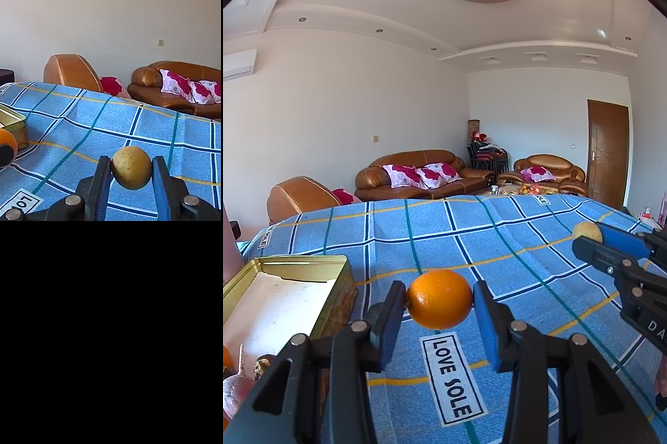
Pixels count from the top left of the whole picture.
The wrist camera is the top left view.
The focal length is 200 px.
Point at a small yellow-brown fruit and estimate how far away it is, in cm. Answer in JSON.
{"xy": [132, 171], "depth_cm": 10.8}
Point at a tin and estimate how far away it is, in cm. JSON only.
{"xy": [10, 114], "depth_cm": 34.9}
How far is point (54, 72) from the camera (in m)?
1.50
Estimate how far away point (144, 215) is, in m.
0.21
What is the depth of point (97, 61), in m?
2.65
